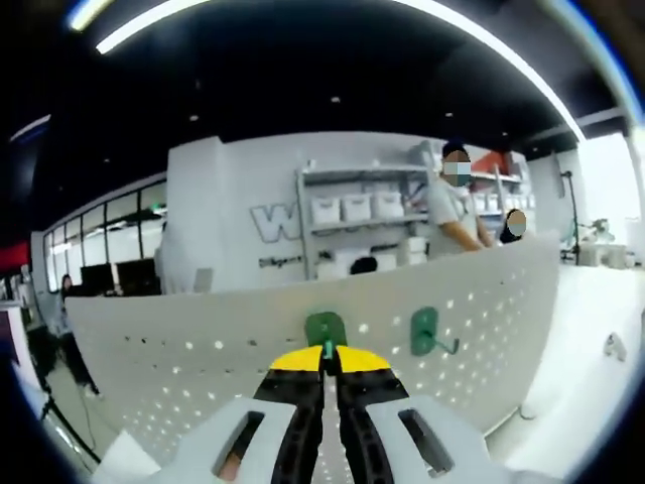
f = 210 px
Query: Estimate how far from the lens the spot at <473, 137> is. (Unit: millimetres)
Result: Estimated at 2710 mm.
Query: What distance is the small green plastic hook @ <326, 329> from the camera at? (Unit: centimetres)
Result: I'd estimate 13 cm.
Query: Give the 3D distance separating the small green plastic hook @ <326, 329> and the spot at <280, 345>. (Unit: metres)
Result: It's about 0.03 m.
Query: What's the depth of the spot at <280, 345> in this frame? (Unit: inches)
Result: 5 in.
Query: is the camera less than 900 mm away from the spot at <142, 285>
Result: No.
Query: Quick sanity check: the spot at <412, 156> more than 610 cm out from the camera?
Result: No.
